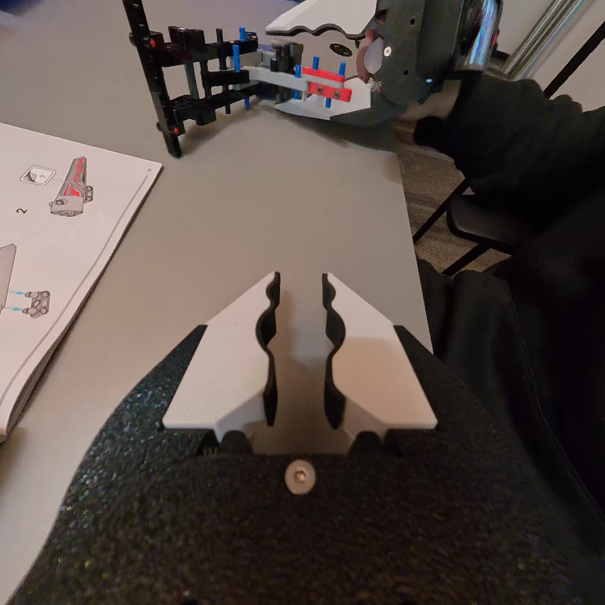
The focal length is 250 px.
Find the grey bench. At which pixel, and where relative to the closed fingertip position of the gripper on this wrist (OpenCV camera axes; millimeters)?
[262,203], offset (-34, -70, 62)

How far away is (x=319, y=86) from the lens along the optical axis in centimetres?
23.6

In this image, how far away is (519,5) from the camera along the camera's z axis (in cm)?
244.9

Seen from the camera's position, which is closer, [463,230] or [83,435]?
[83,435]

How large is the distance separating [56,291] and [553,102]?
1.550 feet

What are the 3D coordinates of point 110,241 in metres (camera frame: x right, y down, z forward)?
(-0.128, -0.041, 0.169)

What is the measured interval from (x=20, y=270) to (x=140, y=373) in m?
0.095

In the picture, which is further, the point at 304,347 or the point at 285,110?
the point at 285,110

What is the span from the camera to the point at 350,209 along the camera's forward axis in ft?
0.768

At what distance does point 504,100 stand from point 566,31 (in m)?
3.745

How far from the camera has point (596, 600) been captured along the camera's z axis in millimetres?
151

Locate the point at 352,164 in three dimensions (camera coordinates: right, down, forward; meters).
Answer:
(0.052, -0.143, 0.263)

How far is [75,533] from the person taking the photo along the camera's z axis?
0.046 metres

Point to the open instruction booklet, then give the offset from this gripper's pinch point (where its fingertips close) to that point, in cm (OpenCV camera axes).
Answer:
(65, 235), offset (-15.3, -2.9, 1.1)

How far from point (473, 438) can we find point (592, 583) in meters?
0.212

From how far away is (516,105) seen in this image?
0.262 m

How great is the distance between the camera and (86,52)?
248 mm

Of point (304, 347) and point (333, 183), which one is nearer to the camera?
point (304, 347)

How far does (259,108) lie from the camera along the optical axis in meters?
0.271
